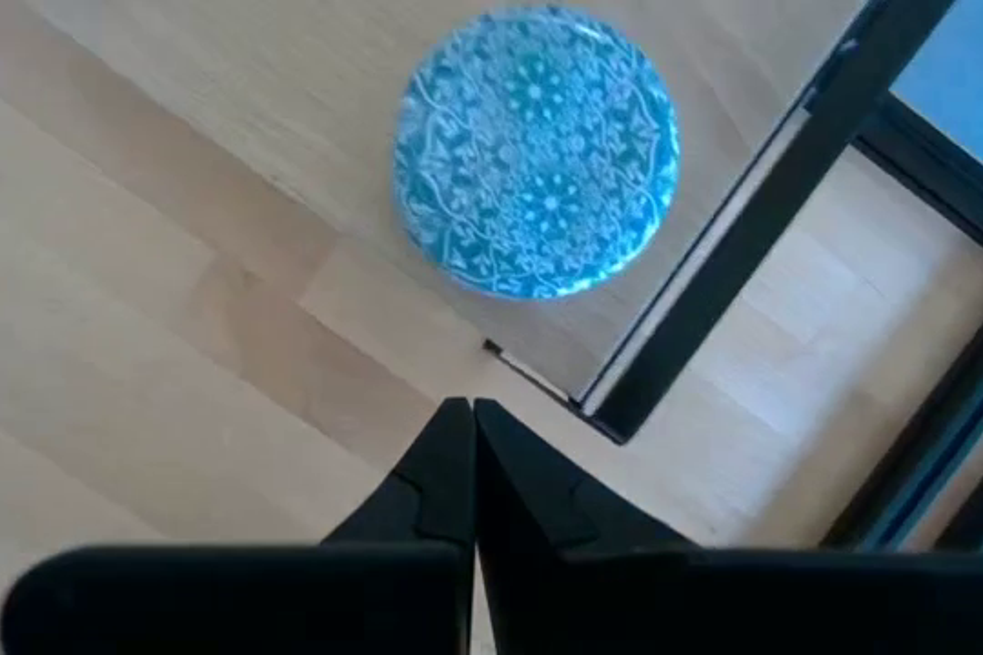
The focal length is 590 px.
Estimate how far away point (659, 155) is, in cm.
12.7
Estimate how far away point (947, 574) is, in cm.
3.6
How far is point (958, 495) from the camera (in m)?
0.319
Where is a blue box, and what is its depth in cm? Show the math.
Pixel: (537, 150)
Edge pixels: (395, 152), (678, 152)
Span in pixels = 678 - 395 = 283 px
Physical span ≈ 6.1 cm
Depth = focal length × physical span / span in pixels = 590 × 6.1 / 283 = 12.7 cm
